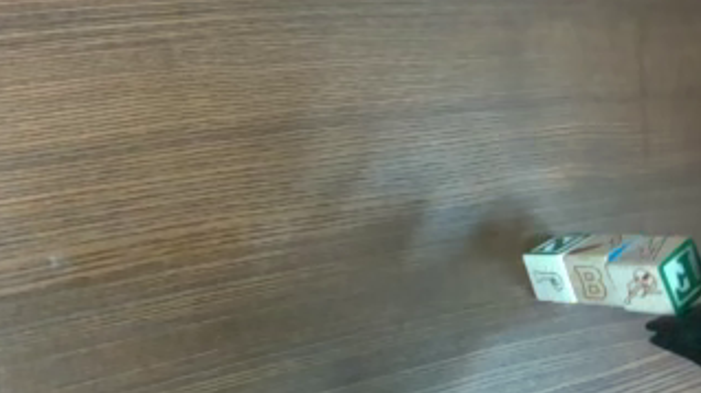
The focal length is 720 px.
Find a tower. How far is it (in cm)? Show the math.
Pixel: (614, 273)
Endpoints: (613, 305), (615, 234)
Span in the image = √((615 - 613)² + (305 - 234)²) = 71 px
Physical span ≈ 3.7 cm
Distance from the camera = focal length × physical span / span in the image = 720 × 3.7 / 71 = 37.5 cm
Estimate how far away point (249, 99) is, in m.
0.350
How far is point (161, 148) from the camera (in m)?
0.332
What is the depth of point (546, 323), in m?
0.423
